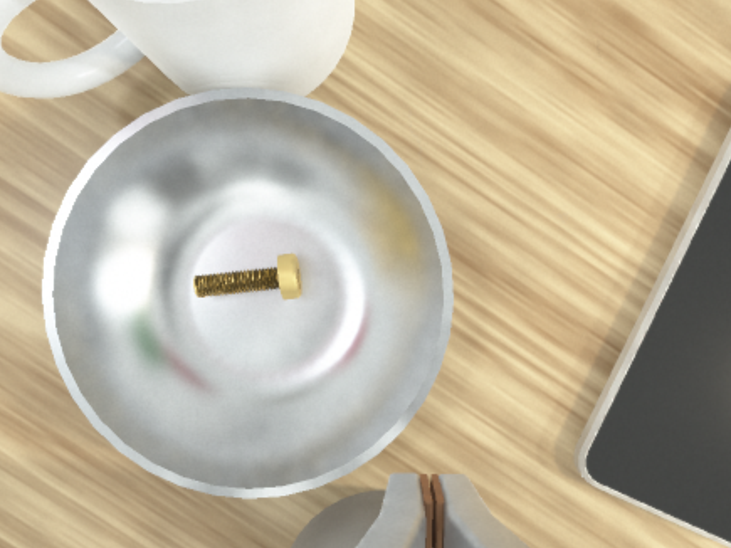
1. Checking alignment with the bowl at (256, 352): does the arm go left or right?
My answer: left.
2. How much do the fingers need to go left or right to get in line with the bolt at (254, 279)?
My estimate is 5.3 centimetres to the left.
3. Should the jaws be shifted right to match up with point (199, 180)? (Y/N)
N
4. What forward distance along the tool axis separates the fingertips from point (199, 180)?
Roughly 7.3 centimetres ahead of the tips.
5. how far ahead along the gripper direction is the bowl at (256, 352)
Something like 8.0 centimetres.
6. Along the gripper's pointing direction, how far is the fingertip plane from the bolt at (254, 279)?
I'd say 7.0 centimetres.
